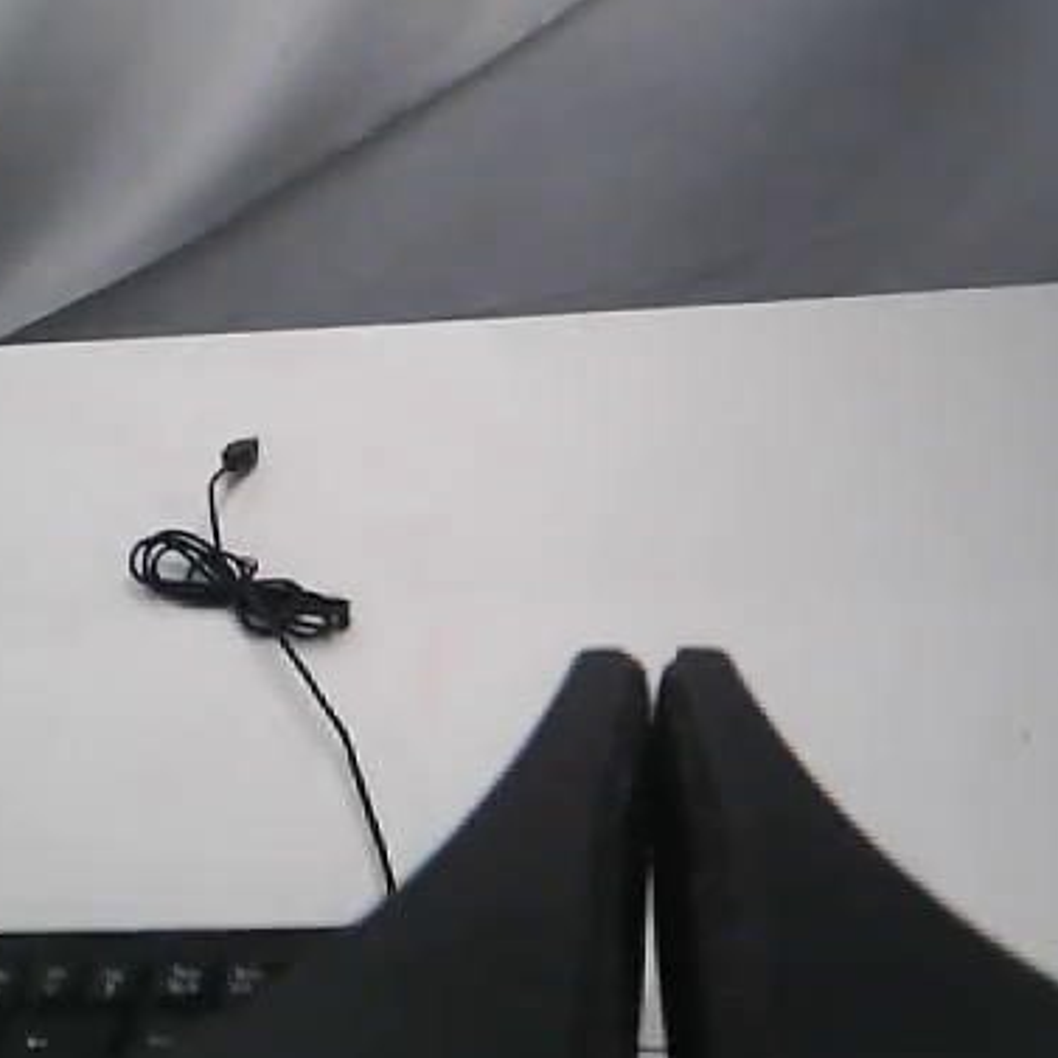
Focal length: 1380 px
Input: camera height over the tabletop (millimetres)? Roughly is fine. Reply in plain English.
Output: The camera is 375 mm above the tabletop.
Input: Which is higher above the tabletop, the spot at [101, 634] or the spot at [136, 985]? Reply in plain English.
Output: The one that's higher is the spot at [136, 985].
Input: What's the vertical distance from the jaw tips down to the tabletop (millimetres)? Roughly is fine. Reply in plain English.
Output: The fingertips are 279 mm off the tabletop.
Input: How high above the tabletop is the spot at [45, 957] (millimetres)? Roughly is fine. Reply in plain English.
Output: Measured up from the tabletop, the spot at [45, 957] is at 22 mm.
